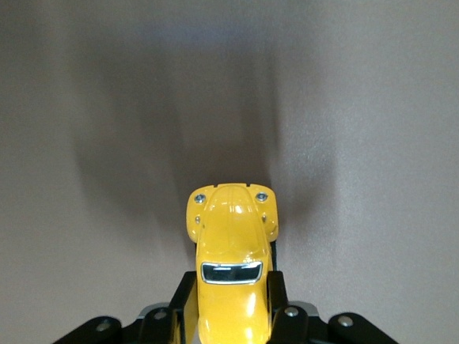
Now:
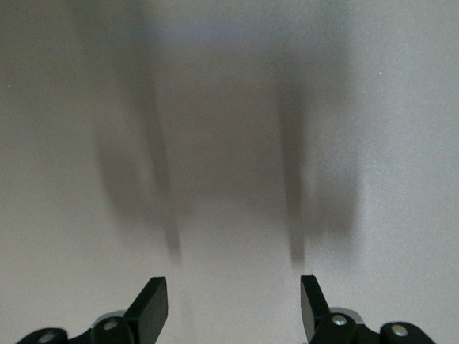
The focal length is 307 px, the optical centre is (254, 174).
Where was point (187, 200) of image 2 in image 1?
out of view
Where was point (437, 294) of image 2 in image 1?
out of view
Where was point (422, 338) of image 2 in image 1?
on the gripper
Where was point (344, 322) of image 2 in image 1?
on the gripper
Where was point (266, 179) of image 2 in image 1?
out of view
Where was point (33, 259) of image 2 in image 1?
out of view
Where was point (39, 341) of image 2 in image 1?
on the gripper
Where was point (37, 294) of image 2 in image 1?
out of view
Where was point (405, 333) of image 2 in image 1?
on the gripper
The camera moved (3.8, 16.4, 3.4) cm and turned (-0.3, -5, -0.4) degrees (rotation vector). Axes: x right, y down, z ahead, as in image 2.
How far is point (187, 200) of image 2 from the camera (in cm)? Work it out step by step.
Same point in image 1: out of view, so can't triangulate
Depth by eye ~ 16.9 cm
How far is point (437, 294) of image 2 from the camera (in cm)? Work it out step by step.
Same point in image 1: out of view, so can't triangulate
Depth by eye ~ 16.4 cm
